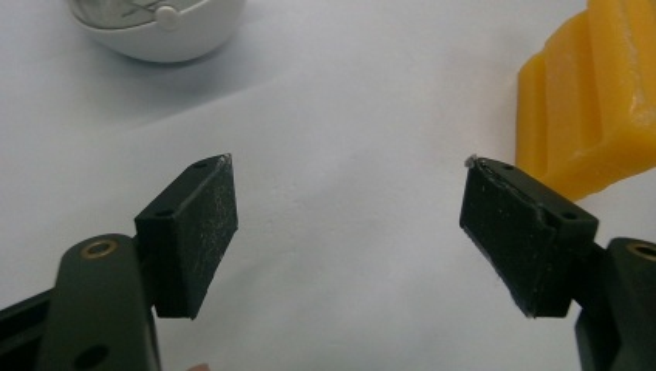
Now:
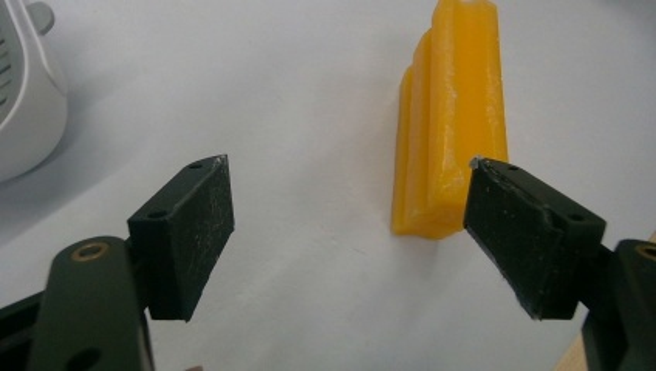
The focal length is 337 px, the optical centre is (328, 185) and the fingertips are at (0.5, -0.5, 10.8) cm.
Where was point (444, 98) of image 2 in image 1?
[624, 51]
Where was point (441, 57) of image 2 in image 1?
[613, 23]
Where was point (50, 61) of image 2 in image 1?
out of view
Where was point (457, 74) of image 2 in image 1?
[633, 36]
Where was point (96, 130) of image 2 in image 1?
[249, 44]
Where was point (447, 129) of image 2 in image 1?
[633, 73]
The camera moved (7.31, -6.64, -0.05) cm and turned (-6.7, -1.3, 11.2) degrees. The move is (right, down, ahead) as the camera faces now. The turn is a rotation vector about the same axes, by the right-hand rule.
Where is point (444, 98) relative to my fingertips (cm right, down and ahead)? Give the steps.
Same point in image 1: (624, 51)
Lens distortion: small
Without the rotation = (624, 51) rotated by (6.7, 1.3, -11.2) degrees = (620, -63)
Shift in x = 620 - 444 = 176 px
Pixels from centre = 620 - 328 = 292 px
Depth = (focal length × move right - pixels from centre × move ahead) / shift = (337 × 7.31 - 292 × (-0.05)) / 176 = (2463.47 - (-14.6)) / 176 = 2478.07 / 176 = 14.1 cm
Right of the camera = (x - centre x) × depth / focal length = (444 - 328) × 14.1 / 337 = 4.9 cm
Down from the camera = (y - centre y) × depth / focal length = (98 - 185) × 14.1 / 337 = -3.6 cm
Offset = (right, down, depth) - fingertips = (4.9, -3.6, 14.1) - (0.5, -0.5, 10.8) = (4.4, -3.1, 3.3) cm
Would closing now pinch that exact spot? no
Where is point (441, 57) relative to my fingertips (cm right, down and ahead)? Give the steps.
Same point in image 1: (613, 23)
Lens distortion: small
Without the rotation = (613, 23) rotated by (6.7, 1.3, -11.2) degrees = (605, -93)
Shift in x = 605 - 441 = 164 px
Pixels from centre = 605 - 328 = 277 px
Depth = (focal length × move right - pixels from centre × move ahead) / shift = (337 × 7.31 - 277 × (-0.05)) / 164 = (2463.47 - (-13.85)) / 164 = 2477.32 / 164 = 15.1 cm
Right of the camera = (x - centre x) × depth / focal length = (441 - 328) × 15.1 / 337 = 5.1 cm
Down from the camera = (y - centre y) × depth / focal length = (57 - 185) × 15.1 / 337 = -5.7 cm
Offset = (right, down, depth) - fingertips = (5.1, -5.7, 15.1) - (0.5, -0.5, 10.8) = (4.6, -5.2, 4.3) cm
Would closing now pinch that exact spot? no
